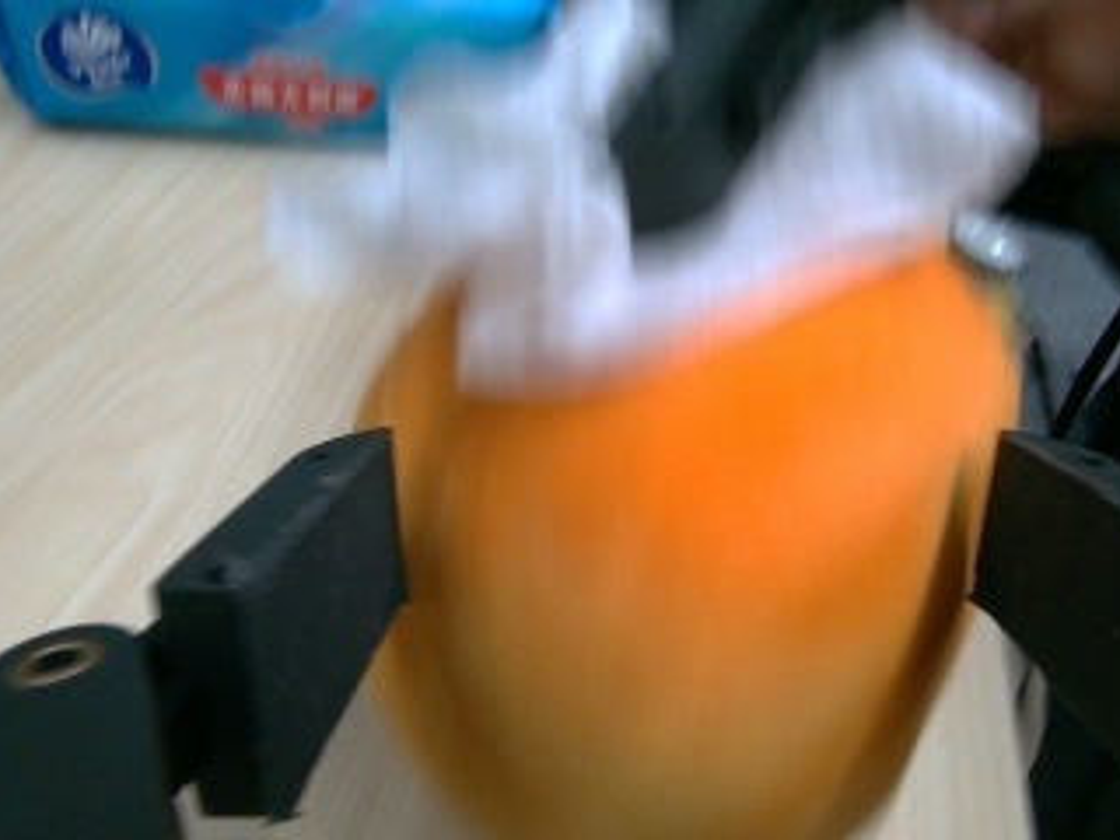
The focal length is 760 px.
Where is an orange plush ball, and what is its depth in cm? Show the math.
Location: (691, 533)
Opposite edges: (410, 565), (969, 542)
Span in pixels = √((969 - 410)² + (565 - 542)²) = 559 px
Physical span ≈ 7.0 cm
Distance from the camera = focal length · physical span / span in pixels = 760 · 7.0 / 559 = 9.5 cm
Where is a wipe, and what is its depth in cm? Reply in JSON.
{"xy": [484, 211], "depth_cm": 9.4}
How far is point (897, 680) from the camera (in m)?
0.088
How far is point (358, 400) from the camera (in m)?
0.222
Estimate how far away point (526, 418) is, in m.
0.099
